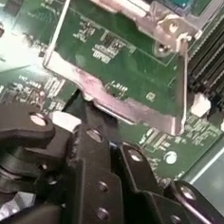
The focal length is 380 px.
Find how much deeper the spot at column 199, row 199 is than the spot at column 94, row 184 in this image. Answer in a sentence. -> My estimate is 3.1 cm.
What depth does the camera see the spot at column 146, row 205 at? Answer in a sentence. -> The camera is 10.0 cm from the spot at column 146, row 205.
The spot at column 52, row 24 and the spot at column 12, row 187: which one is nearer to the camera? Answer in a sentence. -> The spot at column 12, row 187 is closer.
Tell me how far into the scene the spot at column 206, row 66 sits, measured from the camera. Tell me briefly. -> Somewhere near 20.3 cm.
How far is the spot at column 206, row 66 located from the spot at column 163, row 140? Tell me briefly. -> About 5.0 cm.
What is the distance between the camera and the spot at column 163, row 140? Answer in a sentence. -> That's 22.5 cm.
